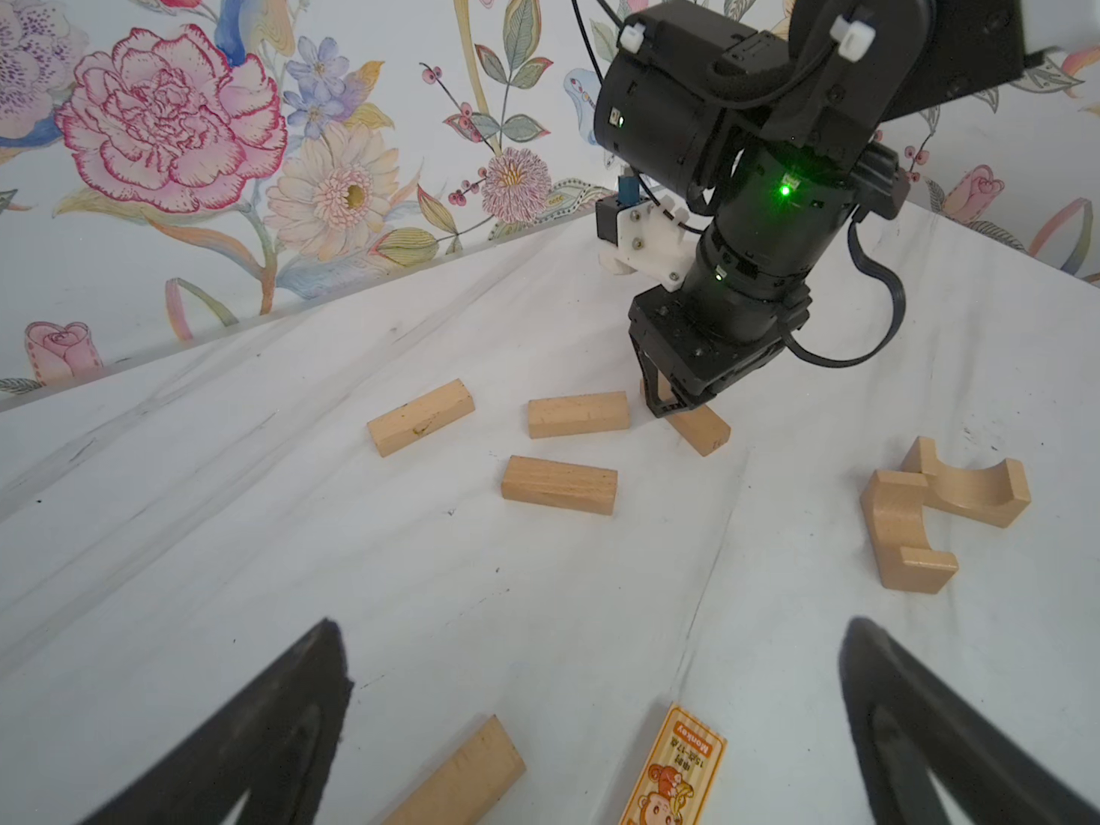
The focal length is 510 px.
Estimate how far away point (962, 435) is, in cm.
36.9
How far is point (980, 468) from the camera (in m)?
0.350
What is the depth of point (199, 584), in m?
0.307
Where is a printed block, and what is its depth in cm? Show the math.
Position in the image: (675, 773)
Edge pixels: (646, 763), (709, 791)
Size in the image = √((709 - 646)² + (791 - 763)²) = 69 px
True size ≈ 2.9 cm
Depth = focal length × true size / size in the image = 510 × 2.9 / 69 = 21.4 cm
